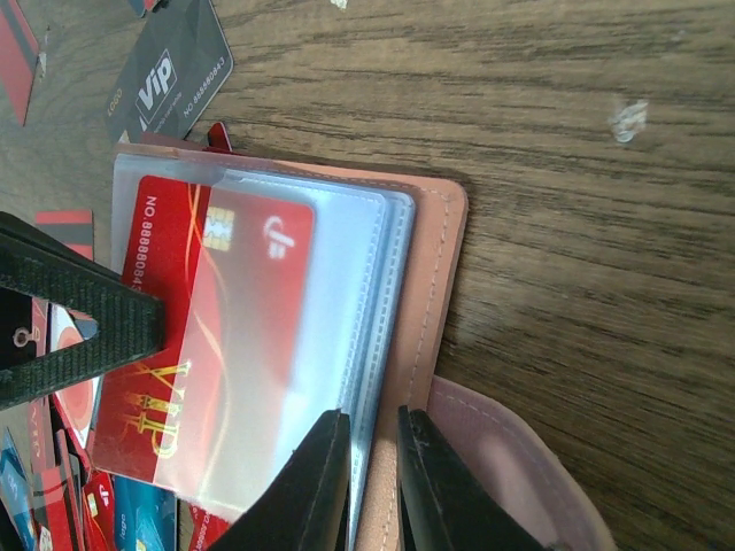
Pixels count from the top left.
Query: Find the depth of the surface at (156,505). Tell me briefly.
Result: 18.0 cm or so.
Query: The surface at (596,292) and the surface at (275,437): which of them is farther from the lens? Tell me briefly.
Result: The more distant is the surface at (275,437).
Query: How far off is the surface at (139,371) from the surface at (156,505)? Tell me briefly.
Result: Somewhere around 8.8 cm.
